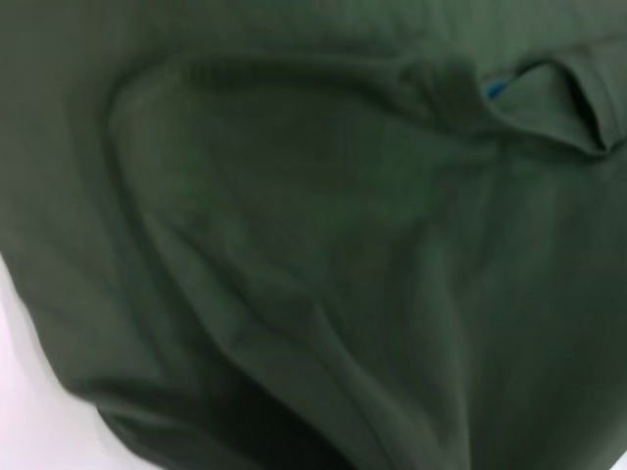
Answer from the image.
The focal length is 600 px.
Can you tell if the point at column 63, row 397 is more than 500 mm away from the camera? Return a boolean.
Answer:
false
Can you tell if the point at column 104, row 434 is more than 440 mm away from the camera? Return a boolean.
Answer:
false
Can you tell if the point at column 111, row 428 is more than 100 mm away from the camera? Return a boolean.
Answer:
true
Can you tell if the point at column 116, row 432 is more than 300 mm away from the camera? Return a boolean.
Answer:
false
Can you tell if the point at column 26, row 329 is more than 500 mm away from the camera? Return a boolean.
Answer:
false
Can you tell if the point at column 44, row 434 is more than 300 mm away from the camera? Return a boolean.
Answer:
false
